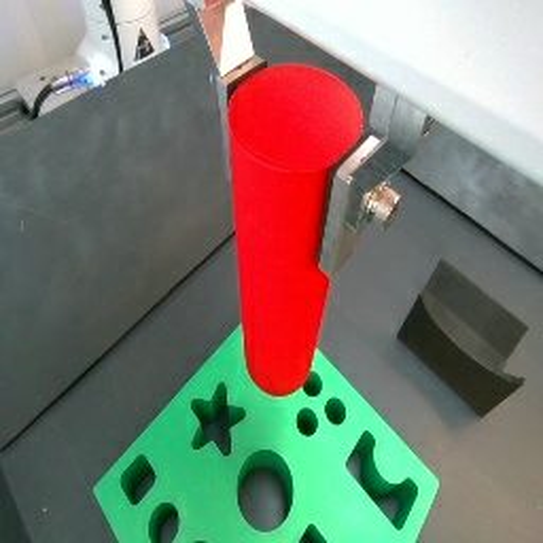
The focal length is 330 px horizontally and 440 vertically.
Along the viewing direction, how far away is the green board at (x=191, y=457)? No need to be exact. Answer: 312 mm
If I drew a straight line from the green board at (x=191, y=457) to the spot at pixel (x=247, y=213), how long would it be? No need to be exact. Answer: 240 mm
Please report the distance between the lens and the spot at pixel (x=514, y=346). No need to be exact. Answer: 422 mm
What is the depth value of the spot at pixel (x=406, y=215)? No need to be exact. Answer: 547 mm
